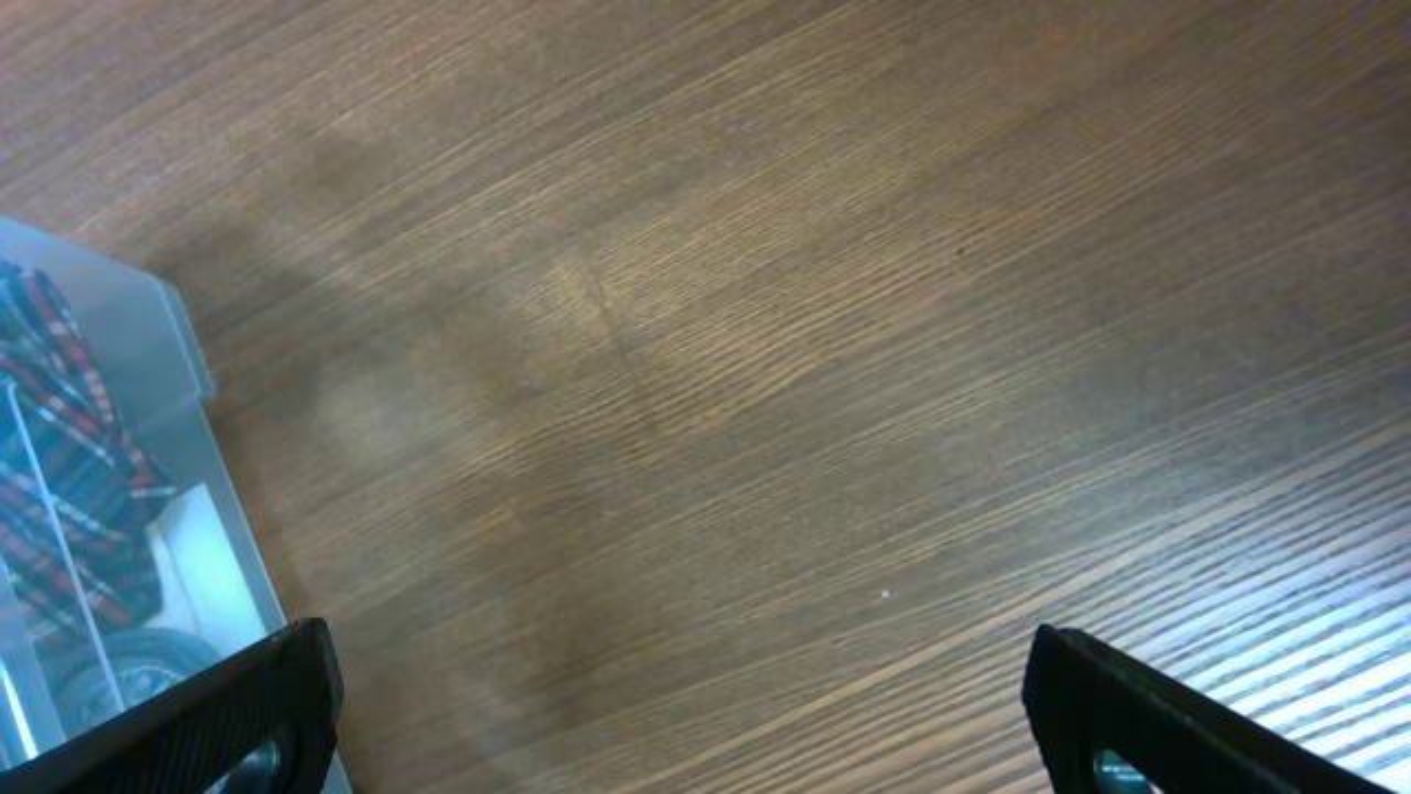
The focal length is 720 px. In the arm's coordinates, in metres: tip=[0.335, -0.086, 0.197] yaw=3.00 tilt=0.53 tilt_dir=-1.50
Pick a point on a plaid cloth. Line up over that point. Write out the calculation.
Plaid cloth: at (111, 488)
Where the gripper would land: (761, 521)
Offset right in the image ≈ -0.249 m
Offset up in the image ≈ 0.011 m
Image right, in the arm's axes = (cos(yaw), sin(yaw)) = (cos(3.00), sin(3.00)) = (-0.990, 0.141)
Image up, in the arm's axes = (-sin(yaw), cos(yaw)) = (-0.141, -0.990)
Move = offset right × image right + offset up × image up = -0.249 × (-0.990, 0.141) + 0.011 × (-0.141, -0.990) = (0.245, -0.046) m
New position = tip + move = (0.335, -0.086) + (0.245, -0.046) = (0.580, -0.132) m
Distance to move = √(0.245² + (-0.046)²) = 0.249 m
Lined up already (within 0.02 m)? 0.249 ≥ 0.02, so no
